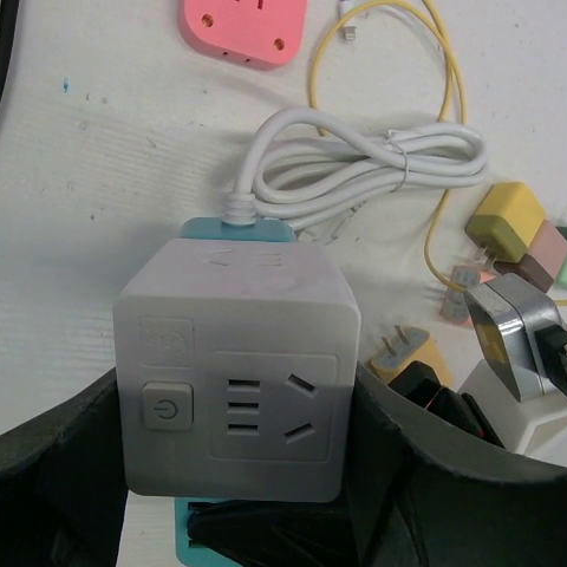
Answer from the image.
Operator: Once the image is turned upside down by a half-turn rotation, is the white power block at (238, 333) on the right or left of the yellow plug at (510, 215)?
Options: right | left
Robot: right
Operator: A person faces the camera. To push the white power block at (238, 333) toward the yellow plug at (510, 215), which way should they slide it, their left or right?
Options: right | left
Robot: left
